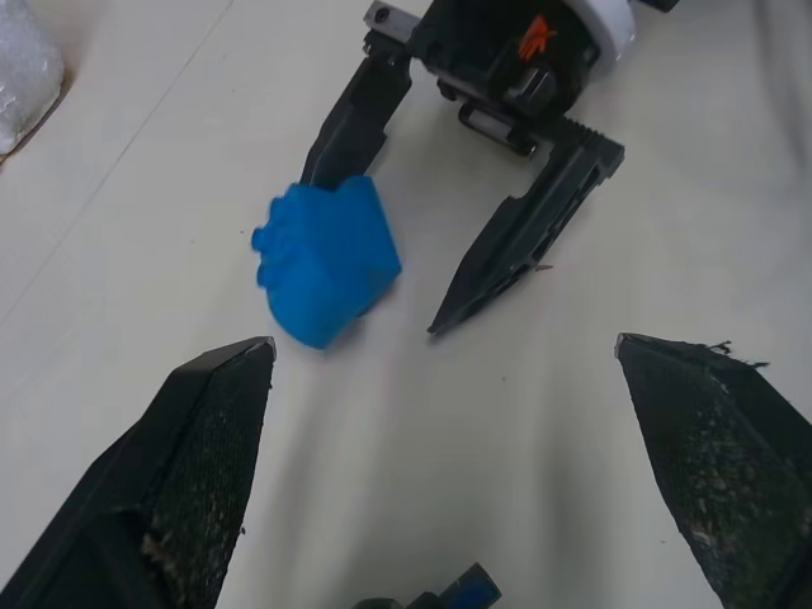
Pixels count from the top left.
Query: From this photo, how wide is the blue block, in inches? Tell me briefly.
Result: Probably around 2 inches.
